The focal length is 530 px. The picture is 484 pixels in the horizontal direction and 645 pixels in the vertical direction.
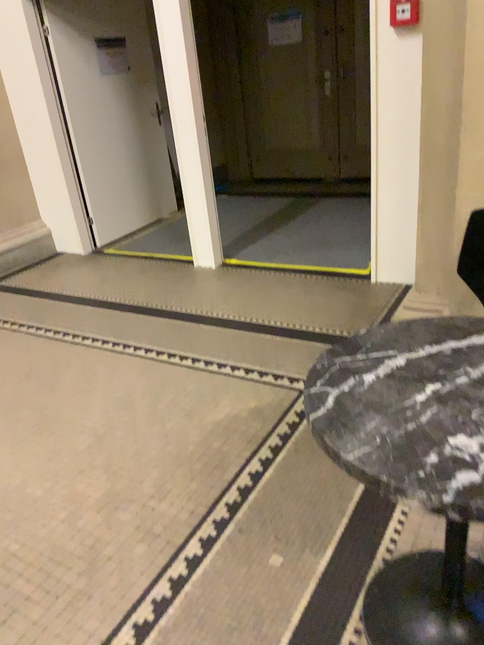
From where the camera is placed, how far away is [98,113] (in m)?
4.64

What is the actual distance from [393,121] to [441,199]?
922 millimetres

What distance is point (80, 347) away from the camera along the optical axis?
3010 millimetres

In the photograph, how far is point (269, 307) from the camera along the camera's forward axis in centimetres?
322

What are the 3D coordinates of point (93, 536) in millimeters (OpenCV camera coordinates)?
(-482, 723, 1745)

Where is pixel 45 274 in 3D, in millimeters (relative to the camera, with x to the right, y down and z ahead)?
(-1552, -324, 4242)

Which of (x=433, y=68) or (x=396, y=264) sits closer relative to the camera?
(x=433, y=68)

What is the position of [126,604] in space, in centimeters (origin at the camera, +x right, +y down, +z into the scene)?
(-32, 81, 150)

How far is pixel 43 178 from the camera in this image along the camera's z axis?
4.57 meters

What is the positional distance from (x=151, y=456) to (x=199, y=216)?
2230 mm

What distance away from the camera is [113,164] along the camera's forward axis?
16.0 ft

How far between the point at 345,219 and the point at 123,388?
2840mm

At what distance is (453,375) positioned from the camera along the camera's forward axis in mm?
1107

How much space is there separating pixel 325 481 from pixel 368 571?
38cm

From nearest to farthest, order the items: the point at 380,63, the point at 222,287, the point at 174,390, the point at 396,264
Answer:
the point at 174,390 → the point at 380,63 → the point at 396,264 → the point at 222,287

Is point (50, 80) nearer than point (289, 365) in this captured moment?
No

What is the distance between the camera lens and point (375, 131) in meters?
3.01

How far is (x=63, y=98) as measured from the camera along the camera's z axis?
4.32 meters

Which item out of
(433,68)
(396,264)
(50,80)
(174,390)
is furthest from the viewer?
(50,80)

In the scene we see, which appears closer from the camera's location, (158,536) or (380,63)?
(158,536)

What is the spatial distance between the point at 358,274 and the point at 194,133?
150 cm

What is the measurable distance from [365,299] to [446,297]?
812 mm

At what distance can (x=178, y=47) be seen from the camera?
11.4 ft
